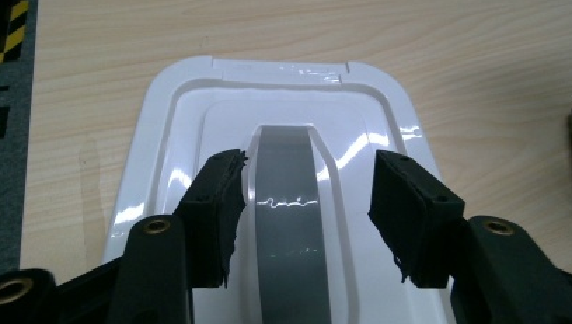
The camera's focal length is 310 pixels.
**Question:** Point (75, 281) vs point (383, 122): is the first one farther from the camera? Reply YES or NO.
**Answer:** NO

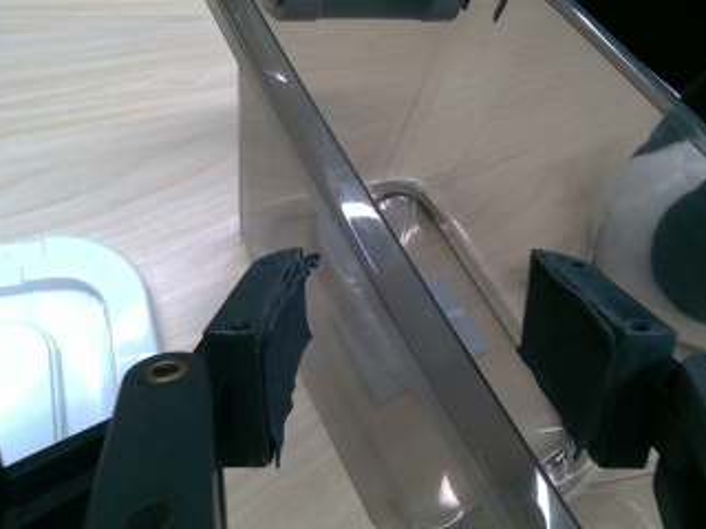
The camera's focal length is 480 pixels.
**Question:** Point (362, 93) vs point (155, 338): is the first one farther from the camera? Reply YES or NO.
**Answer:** YES

